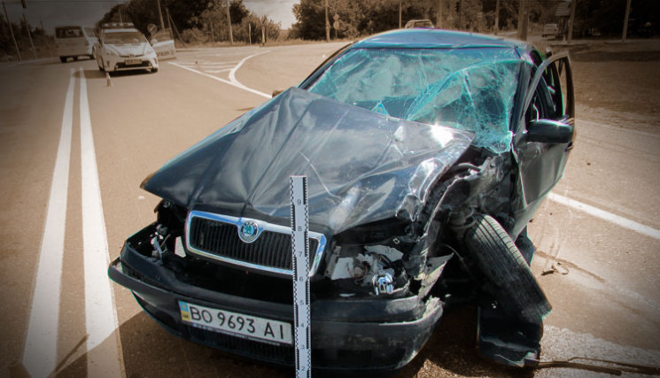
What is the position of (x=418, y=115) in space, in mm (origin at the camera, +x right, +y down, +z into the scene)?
(594, -493, 2990)

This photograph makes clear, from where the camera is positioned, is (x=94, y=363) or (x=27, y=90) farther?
(x=27, y=90)

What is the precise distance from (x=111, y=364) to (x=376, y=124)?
6.51 ft

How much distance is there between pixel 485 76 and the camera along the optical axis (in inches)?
123

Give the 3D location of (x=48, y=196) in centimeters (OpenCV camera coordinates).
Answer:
(-307, 8, 487)

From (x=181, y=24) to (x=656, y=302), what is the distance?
5738cm

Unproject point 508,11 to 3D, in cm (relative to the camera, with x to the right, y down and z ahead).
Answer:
(1956, -1946, 4903)

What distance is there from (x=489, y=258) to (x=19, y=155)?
6840mm

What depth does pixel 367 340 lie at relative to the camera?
1844 mm

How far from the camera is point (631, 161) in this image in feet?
17.7

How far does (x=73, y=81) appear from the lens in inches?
597

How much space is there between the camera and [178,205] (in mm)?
2518

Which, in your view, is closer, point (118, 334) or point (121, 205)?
point (118, 334)

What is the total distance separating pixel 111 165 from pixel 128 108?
14.7 ft

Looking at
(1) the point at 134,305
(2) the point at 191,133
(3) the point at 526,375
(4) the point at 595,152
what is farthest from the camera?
(2) the point at 191,133

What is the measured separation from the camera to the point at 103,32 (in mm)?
16500

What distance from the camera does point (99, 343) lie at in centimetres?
256

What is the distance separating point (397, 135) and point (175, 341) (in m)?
1.74

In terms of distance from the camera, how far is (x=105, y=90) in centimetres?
1245

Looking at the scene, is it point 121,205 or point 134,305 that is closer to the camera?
point 134,305

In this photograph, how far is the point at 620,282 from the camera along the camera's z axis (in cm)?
306

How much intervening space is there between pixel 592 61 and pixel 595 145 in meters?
11.7

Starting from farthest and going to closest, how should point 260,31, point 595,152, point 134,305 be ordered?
1. point 260,31
2. point 595,152
3. point 134,305
